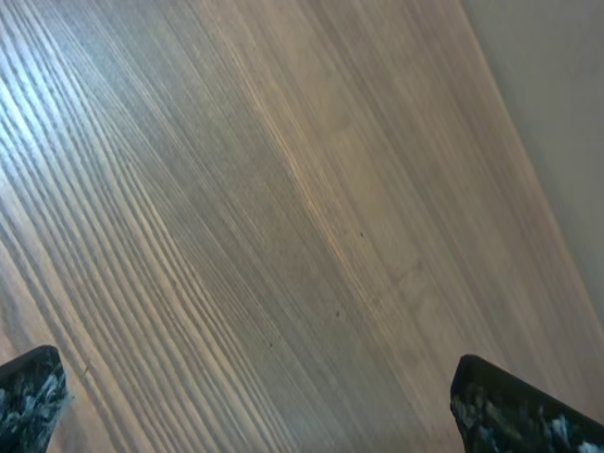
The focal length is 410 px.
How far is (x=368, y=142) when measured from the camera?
0.424m

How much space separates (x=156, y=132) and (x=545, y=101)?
20.17 inches

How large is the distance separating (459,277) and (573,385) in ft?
0.871

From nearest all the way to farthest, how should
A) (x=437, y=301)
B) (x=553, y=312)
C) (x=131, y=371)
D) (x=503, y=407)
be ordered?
1. (x=503, y=407)
2. (x=131, y=371)
3. (x=437, y=301)
4. (x=553, y=312)

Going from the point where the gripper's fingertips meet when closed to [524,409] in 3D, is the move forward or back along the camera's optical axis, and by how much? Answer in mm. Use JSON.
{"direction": "back", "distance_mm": 19}

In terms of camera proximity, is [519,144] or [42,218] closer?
[42,218]

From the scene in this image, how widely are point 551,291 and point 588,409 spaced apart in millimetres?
174

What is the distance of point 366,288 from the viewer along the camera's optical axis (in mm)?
398

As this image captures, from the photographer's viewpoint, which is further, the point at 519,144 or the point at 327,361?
the point at 519,144

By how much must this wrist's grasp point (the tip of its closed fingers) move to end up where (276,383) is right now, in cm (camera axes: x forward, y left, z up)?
(23.7, 1.2, -9.4)

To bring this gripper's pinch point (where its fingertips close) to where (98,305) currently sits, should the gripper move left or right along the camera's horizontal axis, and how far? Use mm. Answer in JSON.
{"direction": "left", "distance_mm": 128}

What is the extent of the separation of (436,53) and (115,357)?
0.481 metres

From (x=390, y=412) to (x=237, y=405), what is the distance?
16.4 cm

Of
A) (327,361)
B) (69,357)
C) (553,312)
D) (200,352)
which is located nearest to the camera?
(69,357)

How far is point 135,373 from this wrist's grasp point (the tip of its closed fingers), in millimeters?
216

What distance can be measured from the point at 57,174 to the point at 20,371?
8.82 inches

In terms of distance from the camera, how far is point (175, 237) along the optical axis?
29.9cm

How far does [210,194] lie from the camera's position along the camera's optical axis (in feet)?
1.048

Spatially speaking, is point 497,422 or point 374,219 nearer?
point 497,422

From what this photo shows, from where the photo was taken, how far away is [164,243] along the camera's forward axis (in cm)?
29.4

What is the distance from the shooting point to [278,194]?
0.356m

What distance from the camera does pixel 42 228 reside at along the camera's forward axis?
0.819 ft

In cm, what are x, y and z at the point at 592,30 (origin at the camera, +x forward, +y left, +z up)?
(49.7, -33.0, 22.4)

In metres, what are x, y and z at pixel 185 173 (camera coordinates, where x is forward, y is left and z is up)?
(0.310, 0.091, 0.042)

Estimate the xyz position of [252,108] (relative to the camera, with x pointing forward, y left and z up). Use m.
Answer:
(0.352, 0.044, 0.102)

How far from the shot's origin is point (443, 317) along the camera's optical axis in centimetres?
45.4

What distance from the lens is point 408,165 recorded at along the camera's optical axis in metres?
0.454
